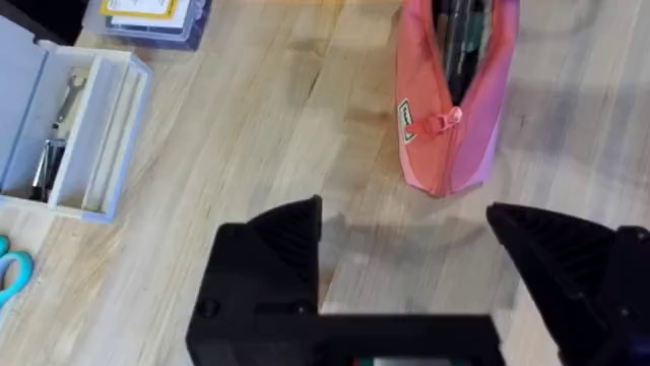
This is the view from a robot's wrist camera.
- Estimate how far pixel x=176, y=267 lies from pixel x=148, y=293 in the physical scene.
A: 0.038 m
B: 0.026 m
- A
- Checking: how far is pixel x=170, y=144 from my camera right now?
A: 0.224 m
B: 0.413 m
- B
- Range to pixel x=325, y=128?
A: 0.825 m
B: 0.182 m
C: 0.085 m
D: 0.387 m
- D
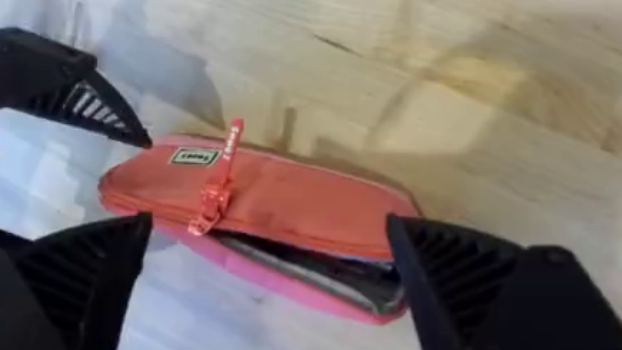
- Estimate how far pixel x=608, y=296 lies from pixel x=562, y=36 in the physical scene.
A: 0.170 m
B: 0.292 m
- A
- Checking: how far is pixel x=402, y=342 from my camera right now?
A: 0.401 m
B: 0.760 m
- A
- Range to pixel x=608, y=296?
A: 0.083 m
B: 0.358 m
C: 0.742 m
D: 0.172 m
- B
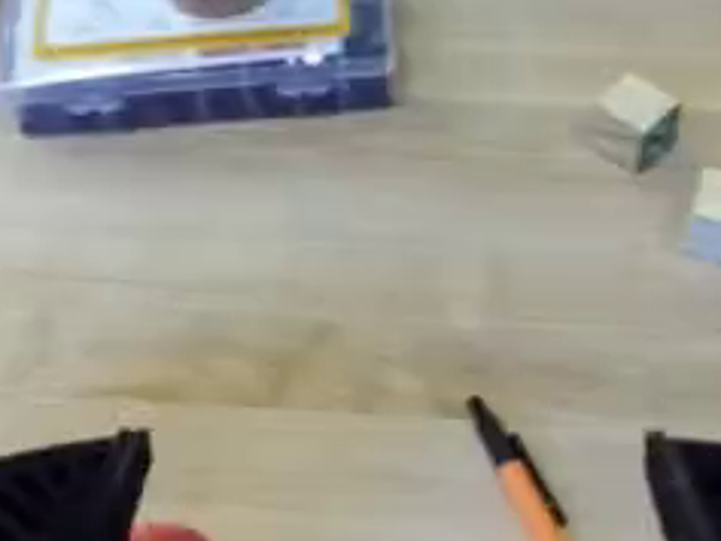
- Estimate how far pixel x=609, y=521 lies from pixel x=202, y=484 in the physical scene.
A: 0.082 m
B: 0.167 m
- B
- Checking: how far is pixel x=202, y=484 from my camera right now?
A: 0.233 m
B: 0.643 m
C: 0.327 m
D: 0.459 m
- D
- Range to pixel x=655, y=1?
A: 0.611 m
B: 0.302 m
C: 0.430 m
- A
